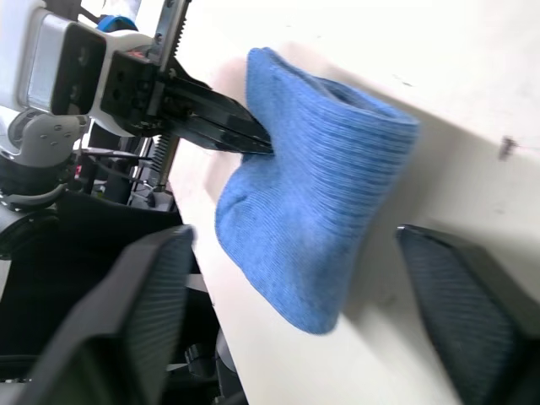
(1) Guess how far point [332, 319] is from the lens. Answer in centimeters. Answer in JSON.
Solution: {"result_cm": 11.7}
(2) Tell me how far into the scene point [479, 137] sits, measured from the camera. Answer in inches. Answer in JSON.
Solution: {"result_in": 3.8}
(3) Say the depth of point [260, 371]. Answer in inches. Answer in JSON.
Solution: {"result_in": 7.0}
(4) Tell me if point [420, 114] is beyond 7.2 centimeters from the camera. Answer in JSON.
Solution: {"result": true}
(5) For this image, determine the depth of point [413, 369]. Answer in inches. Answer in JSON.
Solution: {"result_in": 4.1}
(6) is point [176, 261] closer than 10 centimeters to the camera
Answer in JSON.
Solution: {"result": true}
